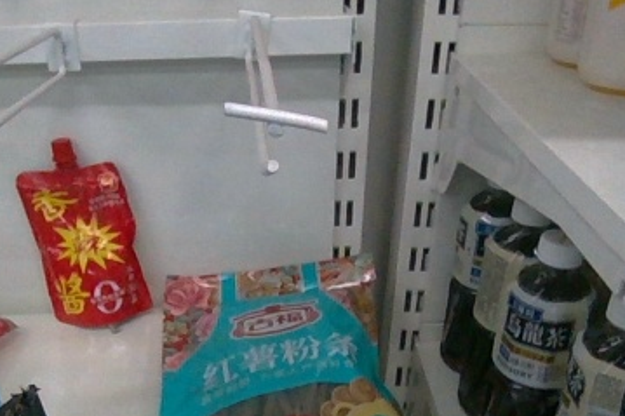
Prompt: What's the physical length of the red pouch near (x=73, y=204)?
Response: 7.0 inches

